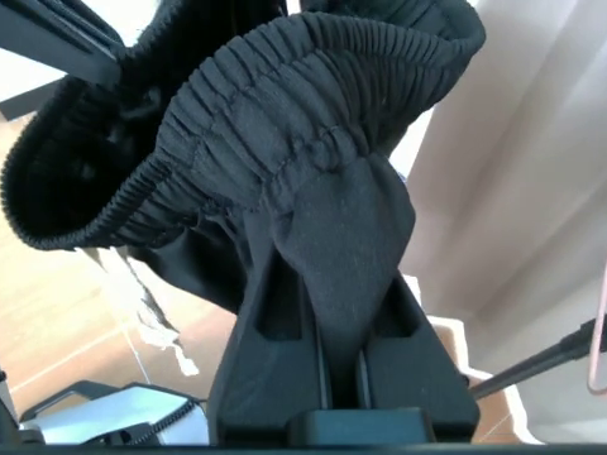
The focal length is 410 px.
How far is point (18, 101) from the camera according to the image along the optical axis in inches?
66.14

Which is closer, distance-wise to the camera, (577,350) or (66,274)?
(577,350)

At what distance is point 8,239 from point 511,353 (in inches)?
61.13

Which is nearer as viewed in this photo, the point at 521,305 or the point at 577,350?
the point at 577,350

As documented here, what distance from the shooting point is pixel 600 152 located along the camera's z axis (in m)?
0.611

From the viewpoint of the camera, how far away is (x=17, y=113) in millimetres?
1677

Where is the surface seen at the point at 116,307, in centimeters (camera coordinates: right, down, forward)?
(-57.5, 24.7, 123.0)

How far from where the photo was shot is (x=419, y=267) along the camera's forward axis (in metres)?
1.217

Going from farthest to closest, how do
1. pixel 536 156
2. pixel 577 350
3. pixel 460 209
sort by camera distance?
pixel 460 209, pixel 536 156, pixel 577 350

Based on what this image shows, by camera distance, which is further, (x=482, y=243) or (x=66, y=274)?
(x=66, y=274)

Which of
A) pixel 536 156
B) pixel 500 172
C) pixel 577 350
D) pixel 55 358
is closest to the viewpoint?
pixel 577 350

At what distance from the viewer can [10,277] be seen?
126.8 centimetres

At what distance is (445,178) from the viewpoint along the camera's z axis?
2.929 feet

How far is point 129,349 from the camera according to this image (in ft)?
3.847

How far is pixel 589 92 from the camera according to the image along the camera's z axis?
544 millimetres

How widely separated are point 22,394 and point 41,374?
0.066 meters

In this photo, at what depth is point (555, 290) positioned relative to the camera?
762 mm

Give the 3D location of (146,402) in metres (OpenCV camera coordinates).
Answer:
(-0.343, 0.381, 0.869)

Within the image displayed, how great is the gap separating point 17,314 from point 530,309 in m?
1.395

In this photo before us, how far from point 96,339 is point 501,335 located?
1.103 meters

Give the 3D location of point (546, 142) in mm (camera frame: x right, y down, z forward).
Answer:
(367, -129, 624)

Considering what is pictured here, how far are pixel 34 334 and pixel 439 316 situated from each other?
1.206m

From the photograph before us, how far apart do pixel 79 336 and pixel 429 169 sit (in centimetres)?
108.2
